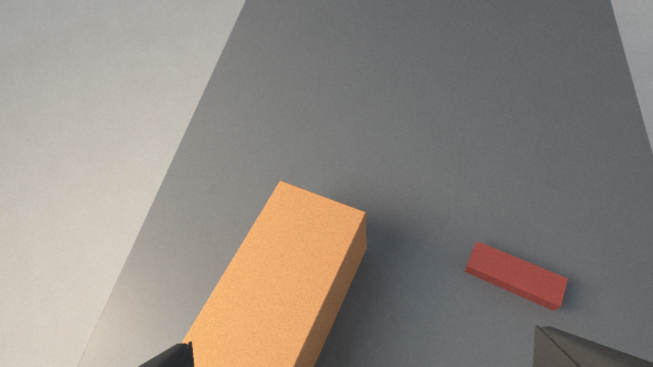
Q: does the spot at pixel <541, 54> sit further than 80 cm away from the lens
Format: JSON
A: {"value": false}
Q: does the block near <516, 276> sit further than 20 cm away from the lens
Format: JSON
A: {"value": true}
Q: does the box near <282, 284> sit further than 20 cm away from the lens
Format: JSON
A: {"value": true}
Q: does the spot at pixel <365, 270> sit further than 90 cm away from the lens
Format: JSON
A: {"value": false}
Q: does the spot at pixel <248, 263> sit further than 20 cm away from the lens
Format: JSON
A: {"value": true}
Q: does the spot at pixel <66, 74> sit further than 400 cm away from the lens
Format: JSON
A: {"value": false}
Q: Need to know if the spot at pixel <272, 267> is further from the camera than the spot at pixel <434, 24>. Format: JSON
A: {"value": false}
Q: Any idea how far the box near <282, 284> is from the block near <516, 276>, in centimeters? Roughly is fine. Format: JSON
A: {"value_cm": 22}
